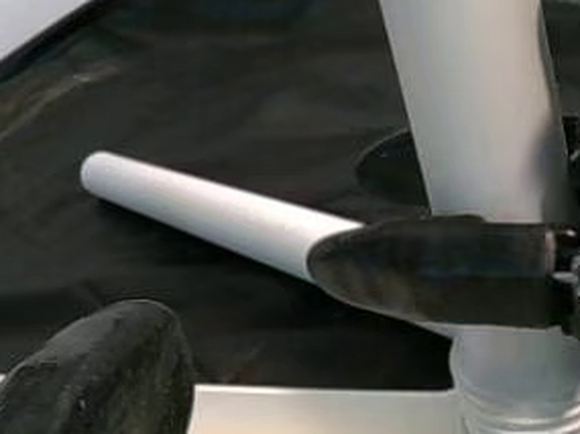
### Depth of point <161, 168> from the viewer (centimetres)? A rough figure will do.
46 centimeters

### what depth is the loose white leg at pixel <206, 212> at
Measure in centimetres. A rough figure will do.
39 centimeters

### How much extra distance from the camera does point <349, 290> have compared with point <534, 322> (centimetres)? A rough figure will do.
3 centimeters

